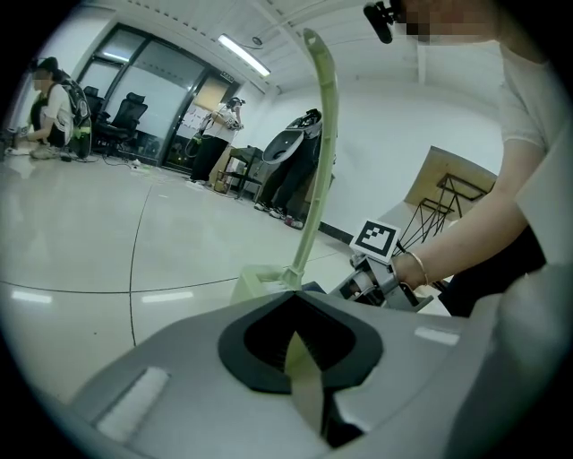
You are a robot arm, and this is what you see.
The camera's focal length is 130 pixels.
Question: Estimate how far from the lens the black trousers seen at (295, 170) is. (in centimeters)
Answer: Its depth is about 135.8cm.

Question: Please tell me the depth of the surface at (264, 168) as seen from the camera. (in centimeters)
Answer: 223.7cm or so.

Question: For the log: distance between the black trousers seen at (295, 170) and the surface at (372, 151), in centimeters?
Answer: Straight line: 105.8cm.

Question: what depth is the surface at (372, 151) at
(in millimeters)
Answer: It's roughly 1411mm from the lens.

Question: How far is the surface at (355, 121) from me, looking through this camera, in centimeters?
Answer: 153.4cm.

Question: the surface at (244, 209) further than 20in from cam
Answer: Yes.

